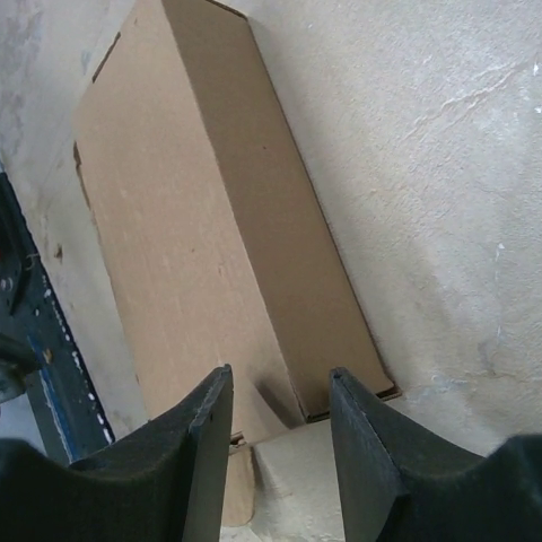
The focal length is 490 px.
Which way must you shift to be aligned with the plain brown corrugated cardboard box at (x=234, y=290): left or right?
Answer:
left
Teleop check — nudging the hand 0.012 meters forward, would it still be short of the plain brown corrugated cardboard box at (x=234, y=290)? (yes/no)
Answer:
yes
